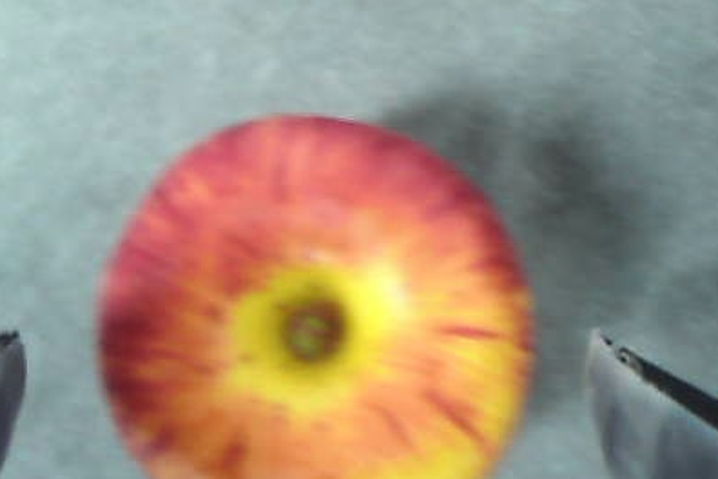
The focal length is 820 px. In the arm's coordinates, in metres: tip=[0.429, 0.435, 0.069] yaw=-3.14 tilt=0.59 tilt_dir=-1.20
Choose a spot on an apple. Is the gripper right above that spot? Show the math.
Apple: at (316, 336)
Going straight down, the gripper lands at: (323, 355)
Offset right in the image ≈ 0.003 m
Offset up in the image ≈ 0.003 m
Image right, in the arm's axes = (cos(yaw), sin(yaw)) = (cos(-3.14), sin(-3.14)) = (-1.000, -0.002)
Image up, in the arm's axes = (-sin(yaw), cos(yaw)) = (0.002, -1.000)
Move = offset right * image right + offset up * image up = 0.003 * (-1.000, -0.002) + 0.003 * (0.002, -1.000) = (-0.003, -0.003) m
New position = tip + move = (0.429, 0.435) + (-0.003, -0.003) = (0.426, 0.432) m
Distance to move = sqrt((-0.003)^2 + (-0.003)^2) = 0.004 m
Lined up (within 0.02 m)? 0.004 < 0.02, so yes
